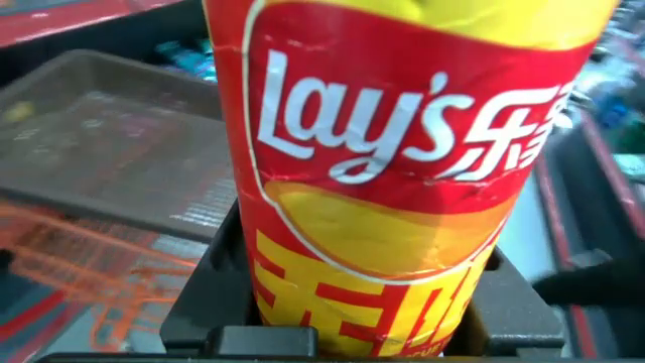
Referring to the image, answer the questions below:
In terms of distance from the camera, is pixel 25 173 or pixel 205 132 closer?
pixel 25 173

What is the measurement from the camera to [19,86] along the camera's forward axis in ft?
1.80

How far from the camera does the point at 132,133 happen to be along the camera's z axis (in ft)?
2.10

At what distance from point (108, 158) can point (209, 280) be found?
1.989 ft

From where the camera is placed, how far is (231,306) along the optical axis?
0.07 meters

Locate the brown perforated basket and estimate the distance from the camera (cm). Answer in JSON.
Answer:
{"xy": [101, 131], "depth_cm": 62.1}

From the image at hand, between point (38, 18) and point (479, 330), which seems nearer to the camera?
point (479, 330)

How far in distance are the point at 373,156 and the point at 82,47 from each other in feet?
2.73

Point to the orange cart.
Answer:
(91, 272)

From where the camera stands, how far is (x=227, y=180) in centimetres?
62.4

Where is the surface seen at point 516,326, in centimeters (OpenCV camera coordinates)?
(4.3, 3.2, 7.1)

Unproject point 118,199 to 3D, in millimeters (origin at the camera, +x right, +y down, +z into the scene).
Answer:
(-316, 33, 534)

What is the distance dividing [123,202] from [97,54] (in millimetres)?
320

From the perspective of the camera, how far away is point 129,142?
0.62 m

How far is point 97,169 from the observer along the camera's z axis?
0.56 meters

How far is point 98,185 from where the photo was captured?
1.778ft

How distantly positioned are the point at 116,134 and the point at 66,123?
0.08 meters

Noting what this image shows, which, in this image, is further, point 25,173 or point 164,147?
point 164,147

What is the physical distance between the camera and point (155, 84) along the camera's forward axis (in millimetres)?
662
